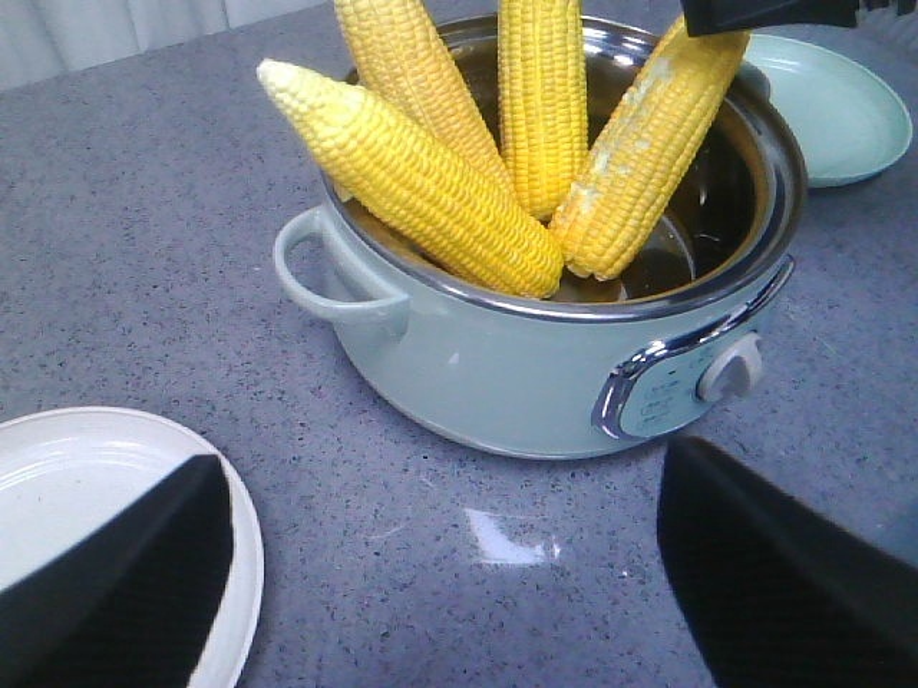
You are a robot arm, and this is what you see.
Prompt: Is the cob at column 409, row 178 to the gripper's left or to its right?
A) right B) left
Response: B)

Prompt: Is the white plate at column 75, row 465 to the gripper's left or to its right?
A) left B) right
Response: A)

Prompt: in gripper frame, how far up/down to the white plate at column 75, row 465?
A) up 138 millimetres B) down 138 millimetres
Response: B)

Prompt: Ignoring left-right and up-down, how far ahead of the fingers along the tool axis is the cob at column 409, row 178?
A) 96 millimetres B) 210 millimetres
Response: B)

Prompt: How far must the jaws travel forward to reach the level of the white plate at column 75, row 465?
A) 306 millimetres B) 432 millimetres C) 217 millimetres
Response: C)

